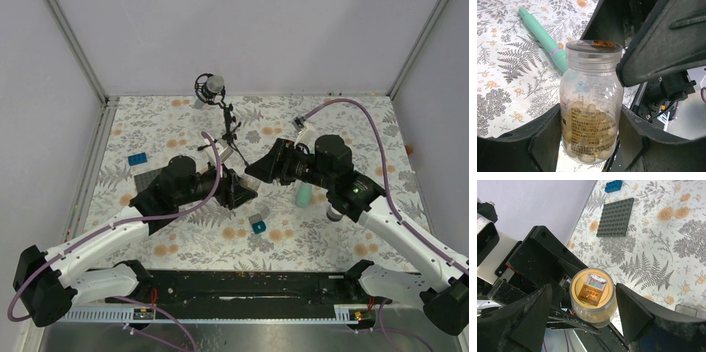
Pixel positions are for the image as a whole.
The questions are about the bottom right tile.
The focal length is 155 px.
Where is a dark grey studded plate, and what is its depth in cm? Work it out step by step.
Location: (615, 217)
Opposite edges: (610, 237), (619, 201)
Apparent span = √((619 - 610)² + (237 - 201)²) = 37 px
True span ≈ 12.9 cm
Depth = focal length × true span / apparent span = 155 × 12.9 / 37 = 54.0 cm
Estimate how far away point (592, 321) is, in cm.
15.2
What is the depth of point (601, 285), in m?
0.134
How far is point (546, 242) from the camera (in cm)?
18.4
